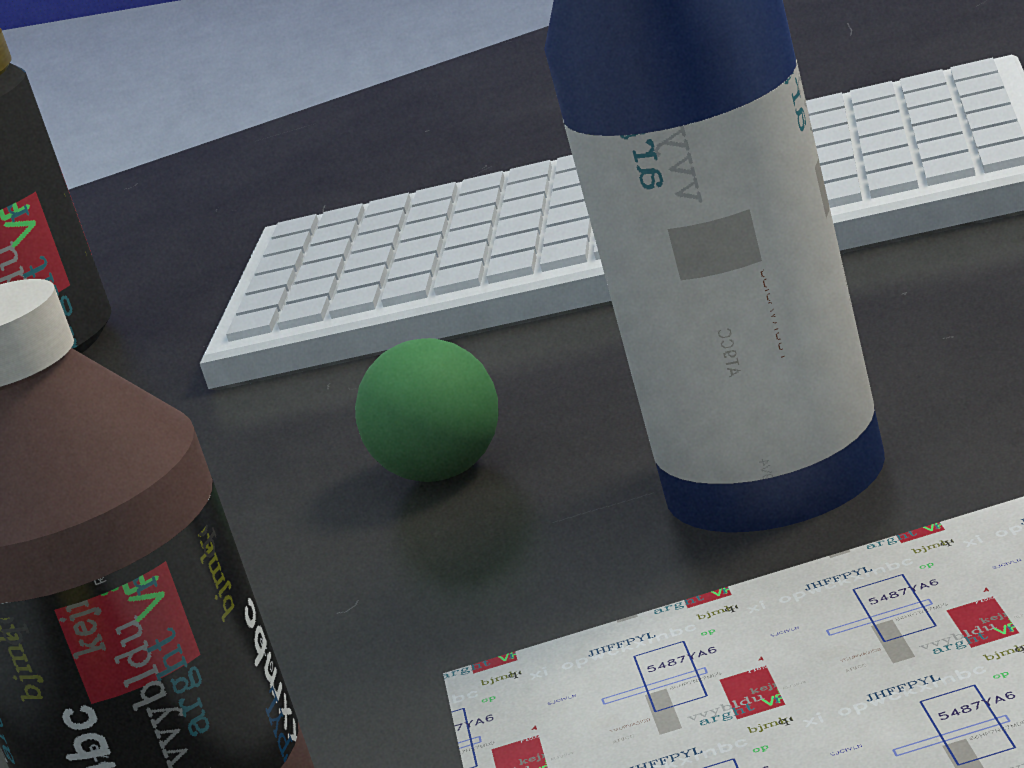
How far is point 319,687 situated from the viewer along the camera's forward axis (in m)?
0.602

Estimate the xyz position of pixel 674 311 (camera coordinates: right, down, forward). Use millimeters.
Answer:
(42, -19, 594)

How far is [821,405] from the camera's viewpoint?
60.6 cm

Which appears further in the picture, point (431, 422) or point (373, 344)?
point (373, 344)

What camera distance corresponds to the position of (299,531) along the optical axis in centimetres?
69.1

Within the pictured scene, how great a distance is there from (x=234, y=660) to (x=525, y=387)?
0.774 feet

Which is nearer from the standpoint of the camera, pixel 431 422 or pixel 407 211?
pixel 431 422

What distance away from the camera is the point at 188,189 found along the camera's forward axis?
3.449 feet

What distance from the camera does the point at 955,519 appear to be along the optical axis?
0.593 m

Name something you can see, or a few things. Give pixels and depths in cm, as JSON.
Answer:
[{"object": "keyboard", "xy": [546, 243], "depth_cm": 81.1}]

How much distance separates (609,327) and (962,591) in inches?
9.23

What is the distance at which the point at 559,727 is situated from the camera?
553 mm

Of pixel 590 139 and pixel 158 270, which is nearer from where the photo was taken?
pixel 590 139

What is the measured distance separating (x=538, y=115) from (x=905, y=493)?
17.09 inches

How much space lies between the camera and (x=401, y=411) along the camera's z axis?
67.3 centimetres

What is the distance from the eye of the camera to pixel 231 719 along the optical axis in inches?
20.74

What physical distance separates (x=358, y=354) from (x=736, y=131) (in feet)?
0.849

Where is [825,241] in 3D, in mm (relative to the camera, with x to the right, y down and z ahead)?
(81, -37, 600)
